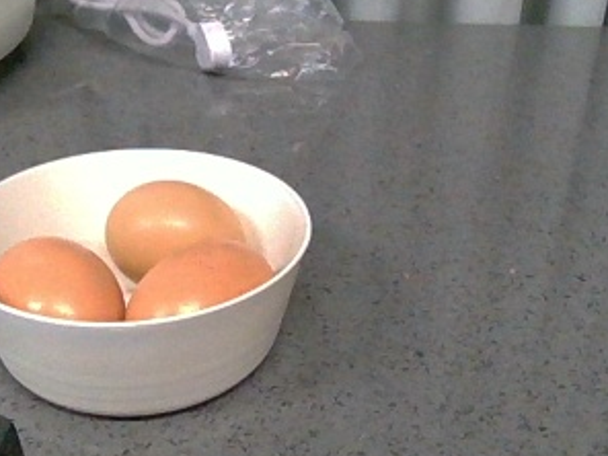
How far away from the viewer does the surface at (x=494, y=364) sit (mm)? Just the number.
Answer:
288
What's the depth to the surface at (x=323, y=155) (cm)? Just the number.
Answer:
44.6
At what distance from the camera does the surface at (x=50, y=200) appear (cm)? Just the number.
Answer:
30.3
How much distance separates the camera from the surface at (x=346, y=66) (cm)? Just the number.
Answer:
56.8
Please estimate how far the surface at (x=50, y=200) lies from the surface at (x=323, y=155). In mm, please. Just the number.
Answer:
179
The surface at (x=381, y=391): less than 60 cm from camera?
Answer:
yes
